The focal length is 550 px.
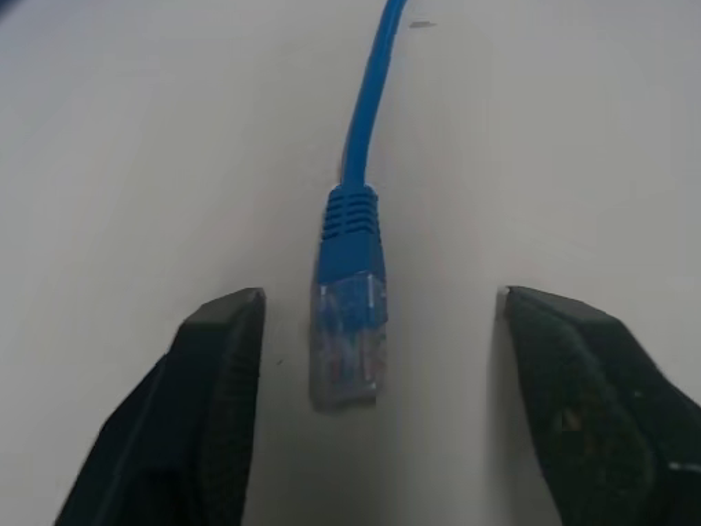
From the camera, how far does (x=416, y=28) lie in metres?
0.136

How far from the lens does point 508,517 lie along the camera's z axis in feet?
0.288

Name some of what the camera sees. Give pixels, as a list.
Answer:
- thin light-blue cable (351, 322)

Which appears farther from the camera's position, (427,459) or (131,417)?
(427,459)

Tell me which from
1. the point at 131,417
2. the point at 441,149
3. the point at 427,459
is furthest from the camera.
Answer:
the point at 441,149

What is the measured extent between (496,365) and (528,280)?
0.76 inches

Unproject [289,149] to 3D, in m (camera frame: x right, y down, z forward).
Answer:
(-0.014, -0.025, 0.121)

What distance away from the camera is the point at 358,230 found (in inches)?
4.12

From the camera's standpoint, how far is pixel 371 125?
12.1 centimetres

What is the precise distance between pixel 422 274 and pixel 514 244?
21 millimetres

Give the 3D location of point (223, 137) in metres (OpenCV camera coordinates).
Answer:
(-0.029, -0.029, 0.123)

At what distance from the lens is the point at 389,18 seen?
0.135 meters

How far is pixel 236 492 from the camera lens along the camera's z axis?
0.081 m

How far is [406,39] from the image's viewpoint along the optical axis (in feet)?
0.442

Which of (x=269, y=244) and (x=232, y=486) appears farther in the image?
(x=269, y=244)

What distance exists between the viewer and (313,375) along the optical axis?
3.82 inches

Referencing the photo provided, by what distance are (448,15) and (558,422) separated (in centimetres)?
10.4

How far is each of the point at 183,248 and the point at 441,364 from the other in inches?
2.20
